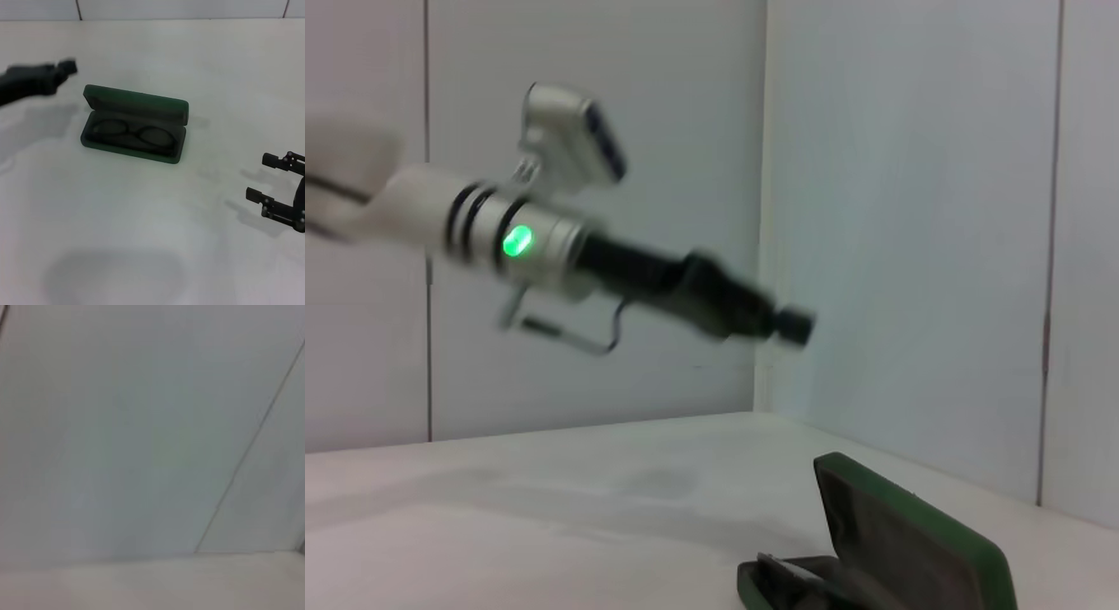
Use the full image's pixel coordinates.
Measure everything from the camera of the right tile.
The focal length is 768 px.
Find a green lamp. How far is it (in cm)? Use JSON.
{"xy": [517, 240], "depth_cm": 44.0}
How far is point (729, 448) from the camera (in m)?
0.78
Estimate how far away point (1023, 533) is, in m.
0.56
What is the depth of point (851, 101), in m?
0.78
